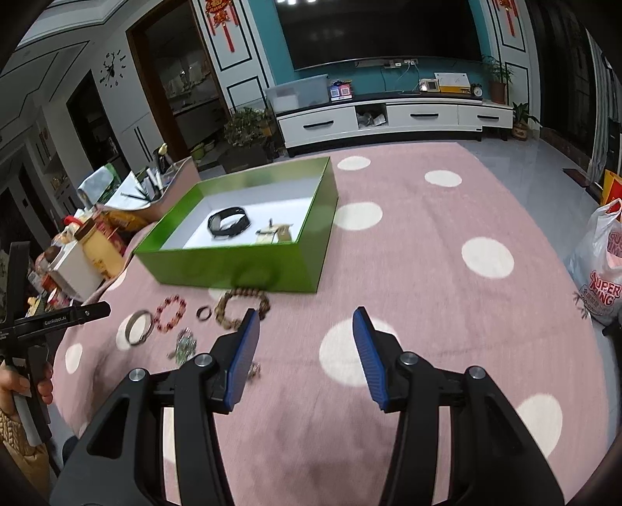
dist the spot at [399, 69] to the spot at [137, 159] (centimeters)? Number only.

307.5

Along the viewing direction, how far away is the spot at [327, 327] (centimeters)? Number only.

22.3

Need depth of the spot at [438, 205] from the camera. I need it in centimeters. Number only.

31.5

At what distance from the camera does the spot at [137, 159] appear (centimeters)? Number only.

232.1

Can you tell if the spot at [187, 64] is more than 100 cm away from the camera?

Yes.

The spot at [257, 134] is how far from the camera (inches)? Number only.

73.0

